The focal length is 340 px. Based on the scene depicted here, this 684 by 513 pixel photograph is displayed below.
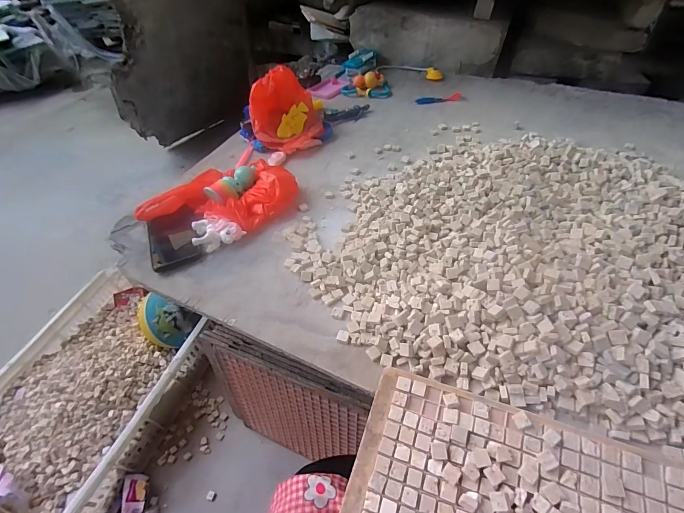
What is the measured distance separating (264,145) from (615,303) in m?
0.730

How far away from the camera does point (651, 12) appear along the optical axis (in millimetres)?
852

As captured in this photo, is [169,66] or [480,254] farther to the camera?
[169,66]

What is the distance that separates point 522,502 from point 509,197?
408 millimetres

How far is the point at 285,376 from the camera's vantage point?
2.032 ft

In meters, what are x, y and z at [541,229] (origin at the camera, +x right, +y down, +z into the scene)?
(0.293, -0.039, 0.506)

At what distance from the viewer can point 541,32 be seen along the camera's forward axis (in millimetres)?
1064

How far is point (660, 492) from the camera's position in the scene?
0.318m

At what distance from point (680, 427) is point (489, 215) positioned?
12.84 inches

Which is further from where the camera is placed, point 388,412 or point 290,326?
point 290,326

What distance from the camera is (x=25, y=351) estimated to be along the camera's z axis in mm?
938

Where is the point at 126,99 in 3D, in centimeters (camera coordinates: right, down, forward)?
(-81.4, -59.5, 130.1)

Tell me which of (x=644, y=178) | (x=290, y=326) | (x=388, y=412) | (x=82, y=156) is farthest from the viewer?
(x=82, y=156)

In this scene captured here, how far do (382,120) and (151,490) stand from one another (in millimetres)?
1067

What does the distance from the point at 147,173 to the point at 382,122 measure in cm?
145.4

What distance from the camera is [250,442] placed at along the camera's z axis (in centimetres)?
85.9

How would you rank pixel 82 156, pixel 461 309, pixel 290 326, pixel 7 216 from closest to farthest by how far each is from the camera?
pixel 461 309 < pixel 290 326 < pixel 7 216 < pixel 82 156

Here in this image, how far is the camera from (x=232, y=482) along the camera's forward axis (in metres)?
0.813

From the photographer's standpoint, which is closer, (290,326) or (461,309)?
(461,309)

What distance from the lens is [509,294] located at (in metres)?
0.429

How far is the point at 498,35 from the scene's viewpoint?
97.1 cm

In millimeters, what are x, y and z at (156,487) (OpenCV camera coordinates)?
(-445, 557, 828)

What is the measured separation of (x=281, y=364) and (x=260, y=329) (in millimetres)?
162
